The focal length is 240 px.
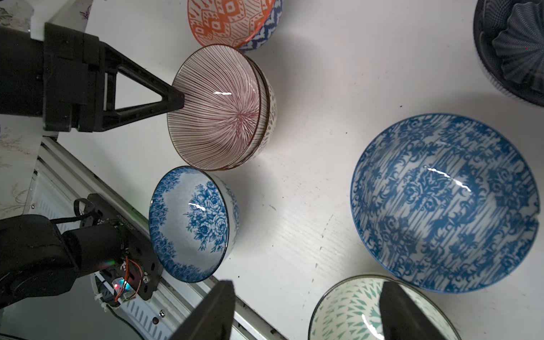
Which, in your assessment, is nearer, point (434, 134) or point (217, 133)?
point (434, 134)

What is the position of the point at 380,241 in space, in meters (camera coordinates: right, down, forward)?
(0.088, 0.054, 0.189)

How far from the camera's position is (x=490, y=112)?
0.182m

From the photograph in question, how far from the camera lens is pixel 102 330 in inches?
17.84

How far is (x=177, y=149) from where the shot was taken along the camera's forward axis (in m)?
0.262

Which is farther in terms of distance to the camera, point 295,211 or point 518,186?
point 295,211

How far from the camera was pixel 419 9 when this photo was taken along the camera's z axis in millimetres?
206

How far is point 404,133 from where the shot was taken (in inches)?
7.01

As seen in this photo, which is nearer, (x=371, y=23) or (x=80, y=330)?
(x=371, y=23)

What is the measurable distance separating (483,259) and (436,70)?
0.152 metres

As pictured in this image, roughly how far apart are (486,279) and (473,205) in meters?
0.056

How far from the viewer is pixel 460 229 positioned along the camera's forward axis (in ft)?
0.596

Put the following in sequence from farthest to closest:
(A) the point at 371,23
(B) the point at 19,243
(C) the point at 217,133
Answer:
(B) the point at 19,243 > (C) the point at 217,133 > (A) the point at 371,23

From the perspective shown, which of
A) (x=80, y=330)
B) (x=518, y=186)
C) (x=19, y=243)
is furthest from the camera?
(x=80, y=330)

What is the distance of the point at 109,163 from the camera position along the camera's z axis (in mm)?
446

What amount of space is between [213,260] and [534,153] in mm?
320

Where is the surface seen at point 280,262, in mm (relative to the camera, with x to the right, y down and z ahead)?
(12, 98, 284)

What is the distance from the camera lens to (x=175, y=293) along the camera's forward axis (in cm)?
37.1

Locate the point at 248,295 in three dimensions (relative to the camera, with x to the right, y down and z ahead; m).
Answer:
(-0.025, 0.141, 0.306)

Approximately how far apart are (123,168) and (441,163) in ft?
1.480

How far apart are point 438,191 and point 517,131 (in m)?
0.076

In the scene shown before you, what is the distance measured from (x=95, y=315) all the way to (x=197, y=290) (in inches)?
9.48

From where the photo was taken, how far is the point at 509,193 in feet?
0.491
